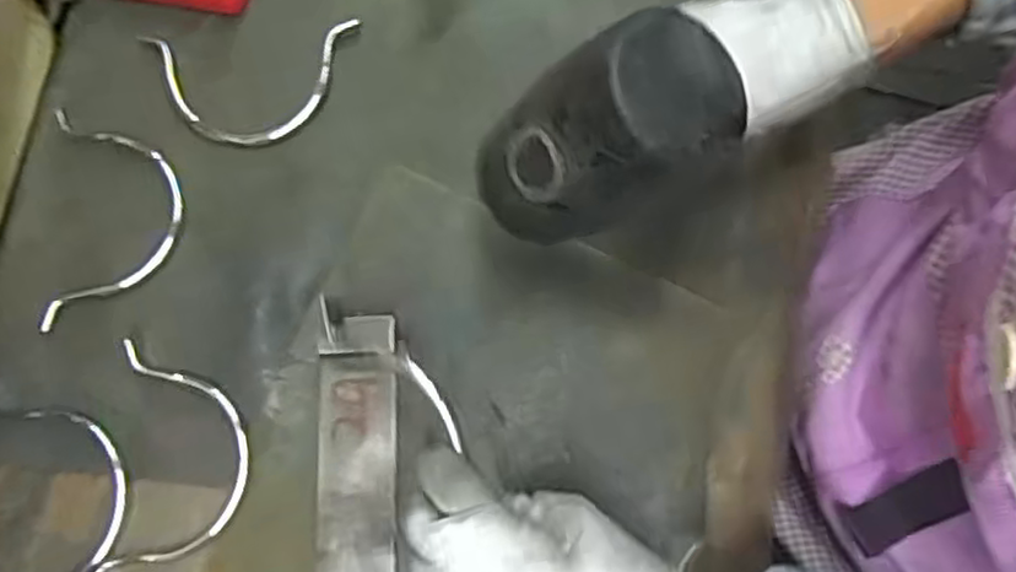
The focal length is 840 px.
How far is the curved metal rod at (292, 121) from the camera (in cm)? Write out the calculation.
Opposite edges: (140, 41), (362, 21)
True size ≈ 12.6 cm
Size in the image = √((362 − 140)² + (41 − 21)²) = 223 px
Depth = focal length × true size ÷ size in the image = 840 × 12.6 ÷ 223 = 47.5 cm
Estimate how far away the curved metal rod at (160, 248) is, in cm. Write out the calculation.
Opposite edges: (61, 107), (44, 333)
True size ≈ 12.3 cm
Size in the image = √((61 − 44)² + (333 − 107)²) = 227 px
Depth = focal length × true size ÷ size in the image = 840 × 12.3 ÷ 227 = 45.5 cm
